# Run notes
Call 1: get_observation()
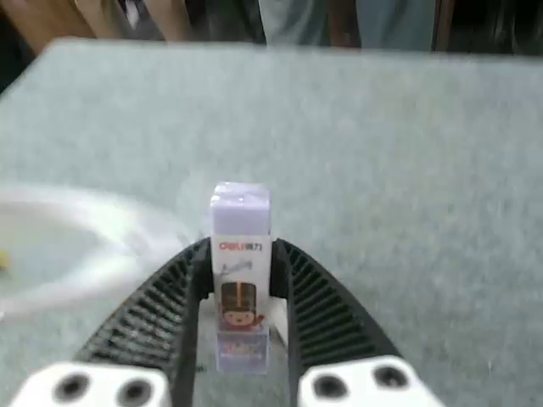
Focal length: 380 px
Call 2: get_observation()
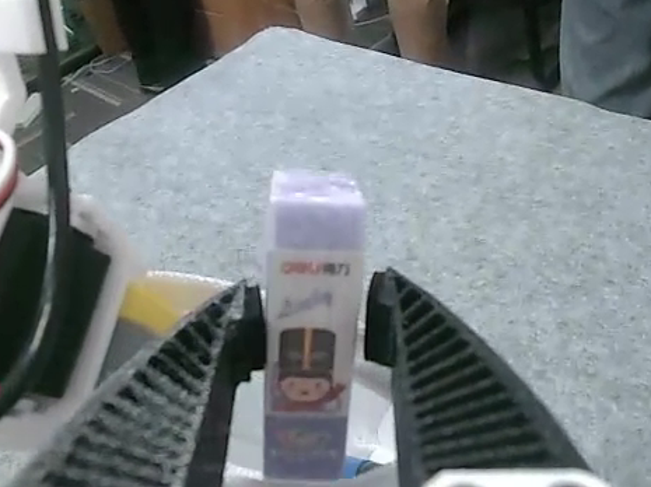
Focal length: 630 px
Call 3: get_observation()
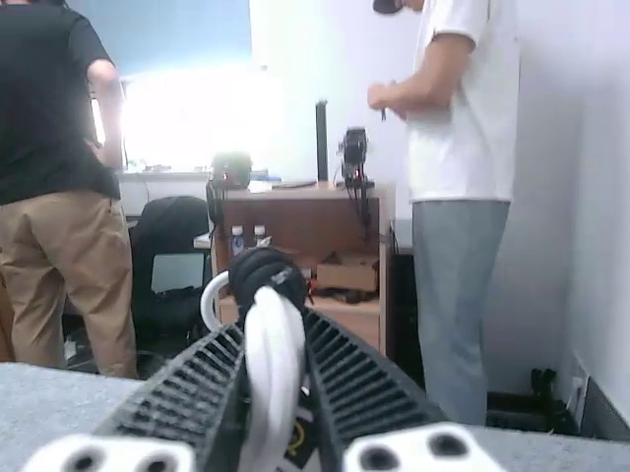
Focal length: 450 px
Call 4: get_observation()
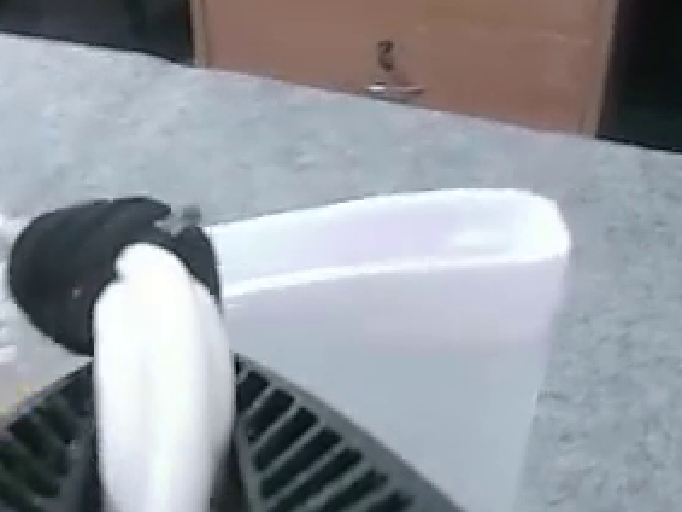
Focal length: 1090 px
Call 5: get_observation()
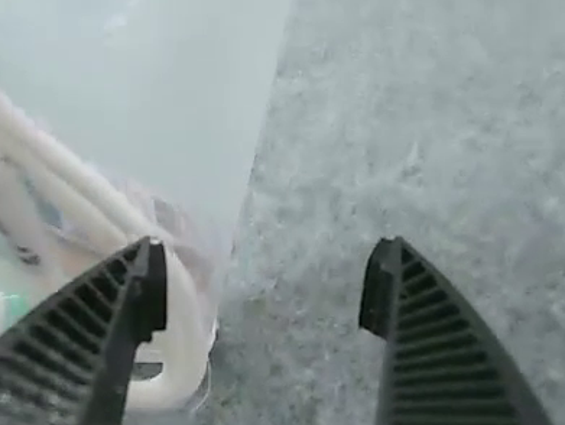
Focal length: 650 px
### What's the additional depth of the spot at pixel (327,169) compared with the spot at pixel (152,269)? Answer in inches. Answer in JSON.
{"answer_in": 7.4}

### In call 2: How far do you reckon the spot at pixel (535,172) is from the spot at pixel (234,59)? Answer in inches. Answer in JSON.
{"answer_in": 14.7}

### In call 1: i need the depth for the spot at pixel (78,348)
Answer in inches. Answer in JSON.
{"answer_in": 13.1}

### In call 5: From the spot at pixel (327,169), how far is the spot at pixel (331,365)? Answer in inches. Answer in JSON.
{"answer_in": 3.7}

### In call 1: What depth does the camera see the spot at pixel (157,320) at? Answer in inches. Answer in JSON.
{"answer_in": 3.7}

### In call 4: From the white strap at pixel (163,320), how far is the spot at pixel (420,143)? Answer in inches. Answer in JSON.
{"answer_in": 16.8}

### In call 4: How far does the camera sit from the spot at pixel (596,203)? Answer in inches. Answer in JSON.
{"answer_in": 19.9}

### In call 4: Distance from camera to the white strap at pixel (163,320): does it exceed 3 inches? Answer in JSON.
{"answer": true}

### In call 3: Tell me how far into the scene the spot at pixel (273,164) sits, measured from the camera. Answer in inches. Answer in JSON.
{"answer_in": 78.7}

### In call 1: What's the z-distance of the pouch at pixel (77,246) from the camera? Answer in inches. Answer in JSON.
{"answer_in": 15.8}

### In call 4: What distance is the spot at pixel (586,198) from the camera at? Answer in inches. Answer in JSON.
{"answer_in": 20.0}

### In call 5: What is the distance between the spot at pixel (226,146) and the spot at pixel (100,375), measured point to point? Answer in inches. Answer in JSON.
{"answer_in": 9.2}

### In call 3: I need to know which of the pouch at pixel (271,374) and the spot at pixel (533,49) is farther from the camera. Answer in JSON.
{"answer": "spot at pixel (533,49)"}

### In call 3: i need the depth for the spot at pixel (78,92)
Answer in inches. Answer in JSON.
{"answer_in": 44.9}

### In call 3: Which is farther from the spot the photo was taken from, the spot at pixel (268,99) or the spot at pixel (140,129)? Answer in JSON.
{"answer": "spot at pixel (140,129)"}

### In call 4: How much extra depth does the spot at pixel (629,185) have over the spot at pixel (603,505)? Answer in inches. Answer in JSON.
{"answer_in": 4.9}

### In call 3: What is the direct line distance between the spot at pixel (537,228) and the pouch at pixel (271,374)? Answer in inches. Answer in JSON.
{"answer_in": 62.0}

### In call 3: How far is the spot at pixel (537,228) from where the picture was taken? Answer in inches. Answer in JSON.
{"answer_in": 58.4}

